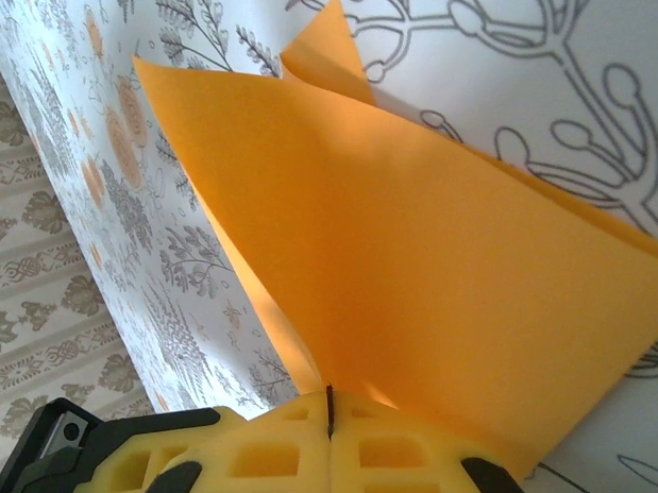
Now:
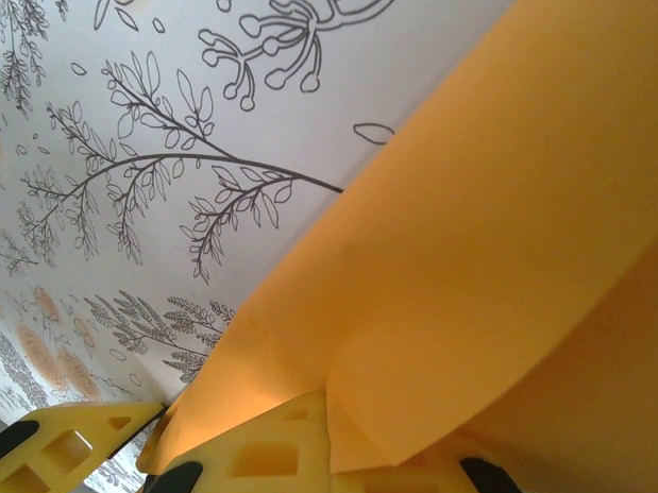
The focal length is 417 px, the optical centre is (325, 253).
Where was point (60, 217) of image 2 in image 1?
[285, 387]
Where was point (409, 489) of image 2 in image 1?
on the gripper
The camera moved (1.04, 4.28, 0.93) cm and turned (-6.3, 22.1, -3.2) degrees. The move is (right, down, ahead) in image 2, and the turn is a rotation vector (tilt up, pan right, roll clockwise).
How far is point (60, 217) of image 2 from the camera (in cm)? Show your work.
Match in image 1: (285, 387)
Lens distortion: small
With the camera's turn undone = (285, 387) rotated by (6.3, -22.1, 3.2) degrees = (104, 343)
Parallax in y = 343 - 217 = 126 px
Pixels from centre = 343 - 253 = 90 px
Depth = (focal length * move down - pixels from centre * move ahead) / parallax = (417 * 4.28 - 90 * 0.93) / 126 = (1784.76 - 83.7) / 126 = 1701.06 / 126 = 13.5 cm
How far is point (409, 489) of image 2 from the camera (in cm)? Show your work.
Match in image 1: it moves with the camera, so can't triangulate
Estimated depth ≈ 5.8 cm
